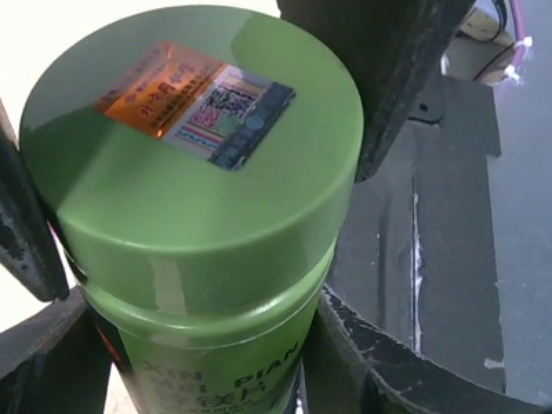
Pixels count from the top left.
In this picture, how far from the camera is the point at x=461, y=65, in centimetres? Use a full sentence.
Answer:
Seen from the camera, the point at x=461, y=65 lies at a depth of 41.6 centimetres.
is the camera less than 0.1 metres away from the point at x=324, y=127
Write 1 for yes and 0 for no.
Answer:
1
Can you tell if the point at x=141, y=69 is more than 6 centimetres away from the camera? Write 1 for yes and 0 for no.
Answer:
1
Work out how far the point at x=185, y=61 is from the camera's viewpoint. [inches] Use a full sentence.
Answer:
In this image, the depth of the point at x=185, y=61 is roughly 3.3 inches.
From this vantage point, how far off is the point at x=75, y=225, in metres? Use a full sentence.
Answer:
Seen from the camera, the point at x=75, y=225 lies at a depth of 0.068 metres.
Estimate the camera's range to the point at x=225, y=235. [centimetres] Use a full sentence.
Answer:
In this image, the depth of the point at x=225, y=235 is roughly 6.9 centimetres.
